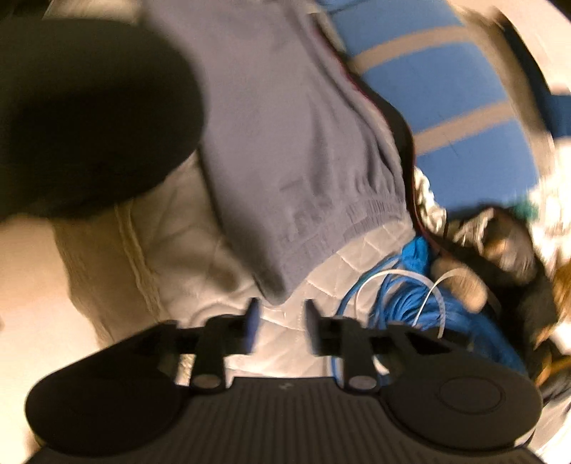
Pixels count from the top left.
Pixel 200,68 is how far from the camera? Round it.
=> Estimated at 19cm.
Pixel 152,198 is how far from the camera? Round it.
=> Estimated at 17cm.
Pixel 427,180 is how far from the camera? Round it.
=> Estimated at 48cm.
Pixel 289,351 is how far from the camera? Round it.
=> Estimated at 21cm.
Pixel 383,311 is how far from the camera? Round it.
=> Estimated at 33cm.
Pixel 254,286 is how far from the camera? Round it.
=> Estimated at 20cm.
